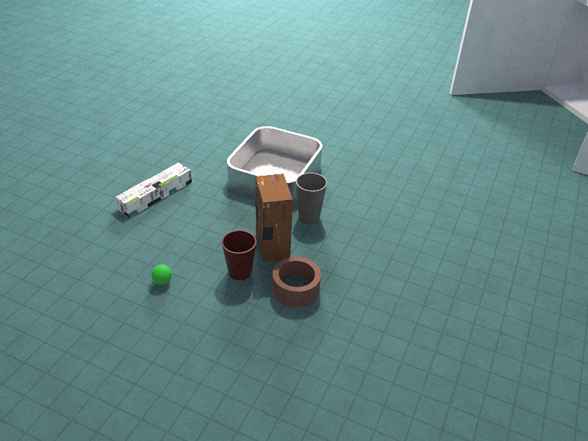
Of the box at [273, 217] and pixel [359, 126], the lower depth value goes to the box at [273, 217].
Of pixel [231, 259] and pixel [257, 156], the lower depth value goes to pixel [231, 259].
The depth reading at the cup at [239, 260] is 1.22 m.
